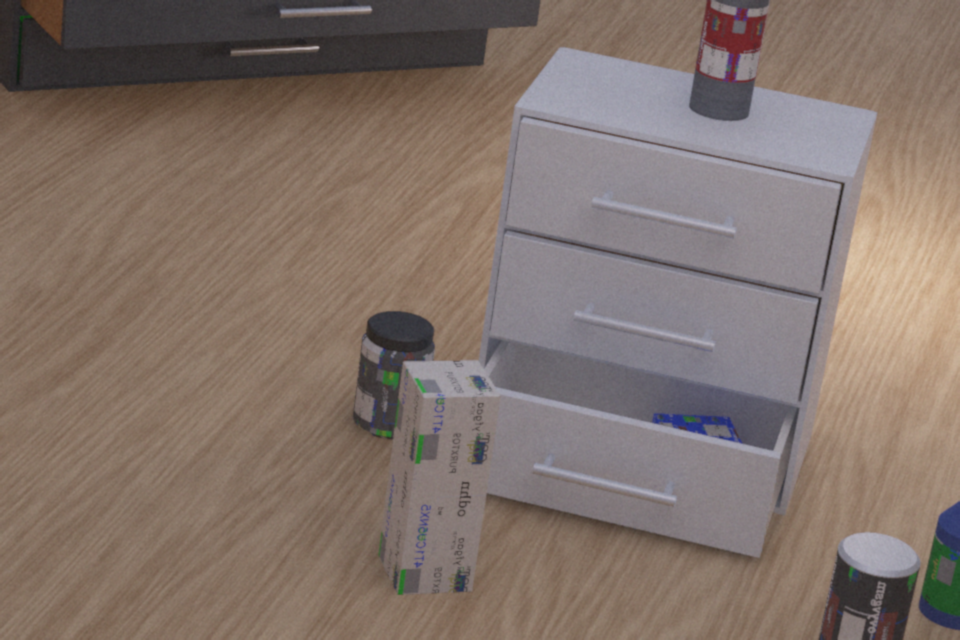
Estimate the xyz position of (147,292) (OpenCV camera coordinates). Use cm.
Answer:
(-36.6, -3.0, 288.7)

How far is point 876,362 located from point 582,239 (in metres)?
0.568

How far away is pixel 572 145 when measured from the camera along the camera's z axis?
2.501 m

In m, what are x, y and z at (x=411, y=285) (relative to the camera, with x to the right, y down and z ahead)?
(-0.078, -0.039, 2.994)

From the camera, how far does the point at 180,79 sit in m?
3.489

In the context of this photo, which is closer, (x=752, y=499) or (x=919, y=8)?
(x=752, y=499)

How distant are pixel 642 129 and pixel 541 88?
125 mm

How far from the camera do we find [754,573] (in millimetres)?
2494

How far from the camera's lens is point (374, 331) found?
260.7 centimetres

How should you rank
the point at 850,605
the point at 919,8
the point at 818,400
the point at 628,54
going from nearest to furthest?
the point at 850,605 → the point at 818,400 → the point at 628,54 → the point at 919,8

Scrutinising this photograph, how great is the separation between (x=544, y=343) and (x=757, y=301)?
0.219 m

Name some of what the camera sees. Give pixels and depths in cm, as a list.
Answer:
- box [438, 476]: 233.1 cm

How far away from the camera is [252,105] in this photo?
3.447m

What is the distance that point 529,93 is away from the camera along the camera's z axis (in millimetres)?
2550

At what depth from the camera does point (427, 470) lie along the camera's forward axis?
2.325 metres

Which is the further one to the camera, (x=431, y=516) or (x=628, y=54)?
(x=628, y=54)

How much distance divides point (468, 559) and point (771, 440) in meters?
0.438

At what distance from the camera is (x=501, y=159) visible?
11.109 feet
